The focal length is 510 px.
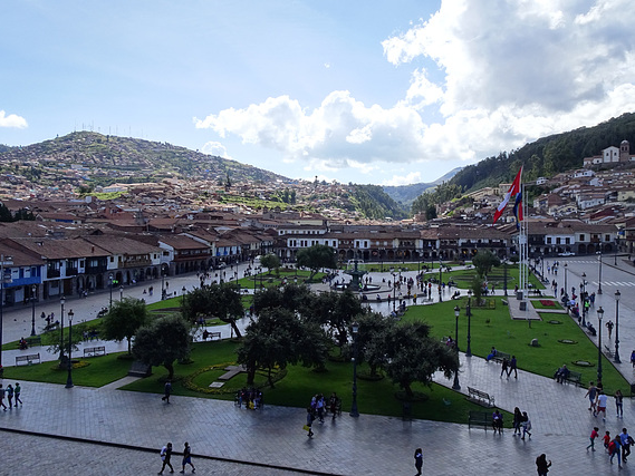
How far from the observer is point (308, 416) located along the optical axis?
580 inches

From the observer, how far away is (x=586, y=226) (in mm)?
77869

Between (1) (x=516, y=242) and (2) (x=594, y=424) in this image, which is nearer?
(2) (x=594, y=424)

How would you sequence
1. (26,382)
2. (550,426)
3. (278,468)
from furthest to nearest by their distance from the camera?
(26,382), (550,426), (278,468)

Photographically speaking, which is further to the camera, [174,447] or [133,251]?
[133,251]

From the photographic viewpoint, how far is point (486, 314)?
108 feet

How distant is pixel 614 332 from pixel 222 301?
20.6m

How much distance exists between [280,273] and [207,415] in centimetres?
4491

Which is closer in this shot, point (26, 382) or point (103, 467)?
point (103, 467)

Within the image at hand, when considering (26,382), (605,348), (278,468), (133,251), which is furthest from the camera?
(133,251)

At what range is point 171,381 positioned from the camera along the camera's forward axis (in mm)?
19423

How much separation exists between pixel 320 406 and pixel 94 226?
214 ft

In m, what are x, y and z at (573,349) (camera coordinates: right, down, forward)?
(11.83, 5.17, 23.77)

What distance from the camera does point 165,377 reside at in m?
20.0

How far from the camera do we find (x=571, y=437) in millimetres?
14351

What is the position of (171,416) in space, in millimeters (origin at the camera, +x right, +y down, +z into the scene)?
(-4607, 5628, 16217)

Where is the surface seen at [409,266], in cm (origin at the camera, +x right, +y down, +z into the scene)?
(1186, 377, 6665)

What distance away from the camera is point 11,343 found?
84.7 ft

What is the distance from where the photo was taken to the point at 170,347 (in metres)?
19.0

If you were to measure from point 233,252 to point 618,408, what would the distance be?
61.2m

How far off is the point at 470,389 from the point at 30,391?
15.7 meters

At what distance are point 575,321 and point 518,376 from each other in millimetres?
12842

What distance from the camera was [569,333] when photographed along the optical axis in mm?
27035
